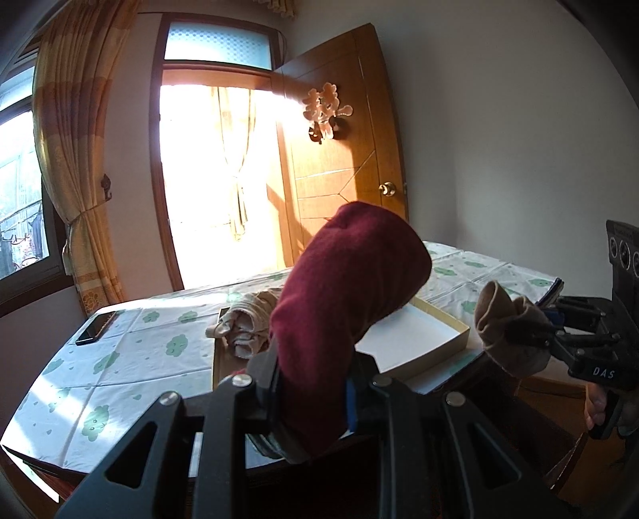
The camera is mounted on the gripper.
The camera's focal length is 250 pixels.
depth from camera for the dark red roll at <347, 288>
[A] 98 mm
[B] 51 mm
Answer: A
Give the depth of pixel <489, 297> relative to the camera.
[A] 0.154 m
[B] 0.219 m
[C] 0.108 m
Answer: A
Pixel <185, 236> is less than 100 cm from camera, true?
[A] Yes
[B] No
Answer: B
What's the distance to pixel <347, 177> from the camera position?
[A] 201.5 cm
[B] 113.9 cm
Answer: B
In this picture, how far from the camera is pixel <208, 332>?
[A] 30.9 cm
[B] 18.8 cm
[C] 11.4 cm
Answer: A
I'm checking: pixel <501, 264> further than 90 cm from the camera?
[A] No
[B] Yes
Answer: A
